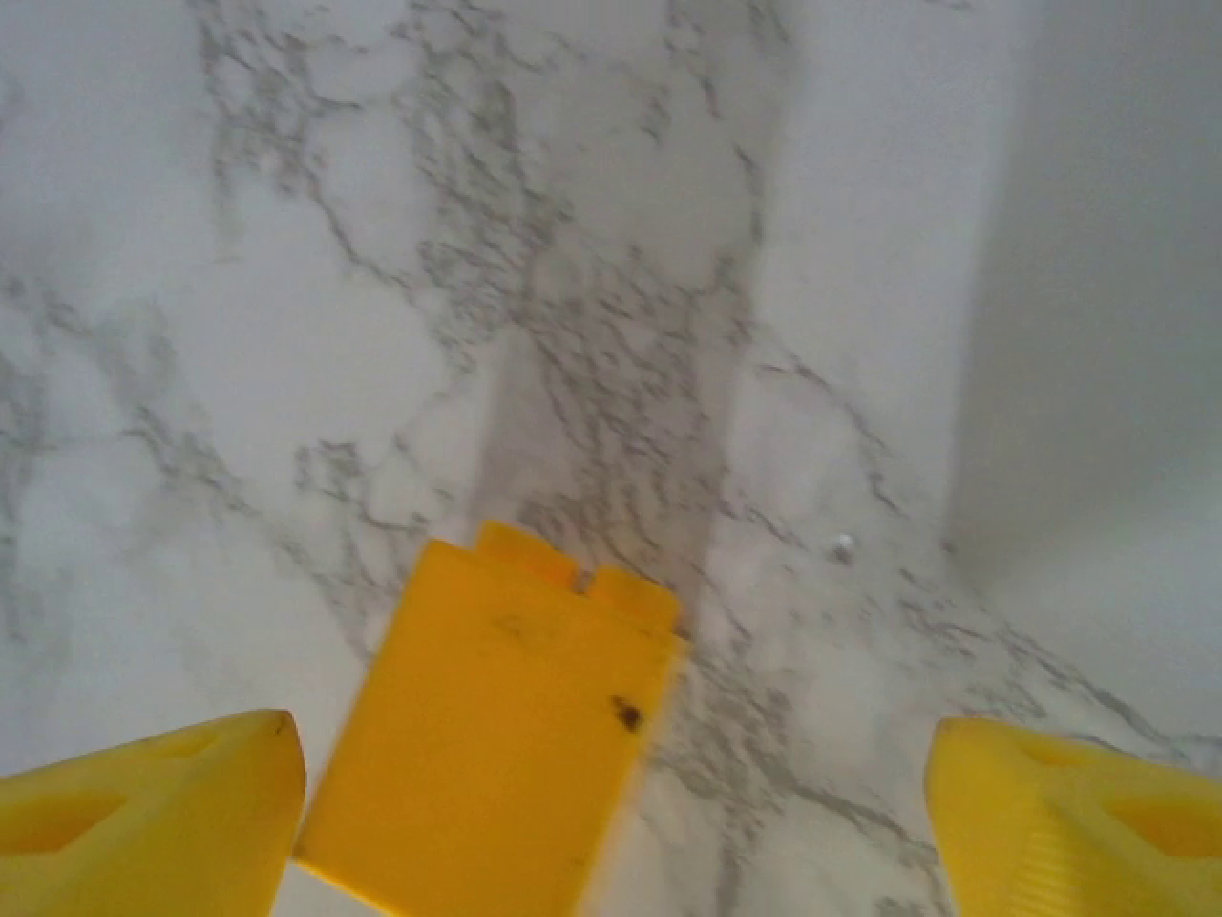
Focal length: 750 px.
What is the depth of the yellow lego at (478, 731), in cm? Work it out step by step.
Actual size ≈ 3.2 cm
Edge pixels: (363, 683), (626, 793)
Size in pixels = √((626 − 363)² + (793 − 683)²) = 285 px
Distance from the camera = focal length × actual size ÷ size in pixels = 750 × 3.2 ÷ 285 = 8.4 cm
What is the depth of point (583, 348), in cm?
12.5
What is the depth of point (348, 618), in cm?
12.0
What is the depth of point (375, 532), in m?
0.123
